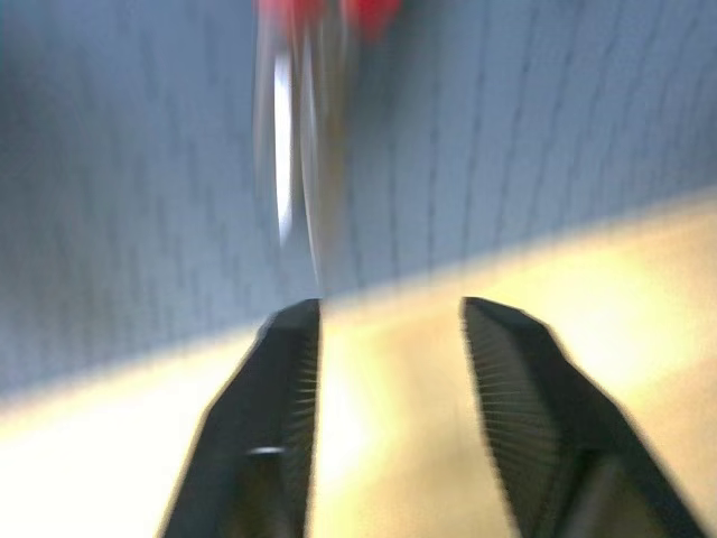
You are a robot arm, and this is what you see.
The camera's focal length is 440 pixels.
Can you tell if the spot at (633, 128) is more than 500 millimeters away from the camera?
no
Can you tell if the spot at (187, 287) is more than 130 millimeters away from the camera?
yes
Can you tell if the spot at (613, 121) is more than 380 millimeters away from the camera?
no
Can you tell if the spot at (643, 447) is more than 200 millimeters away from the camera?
no
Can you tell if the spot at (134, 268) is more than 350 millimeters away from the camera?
no
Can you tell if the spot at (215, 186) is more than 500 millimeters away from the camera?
no
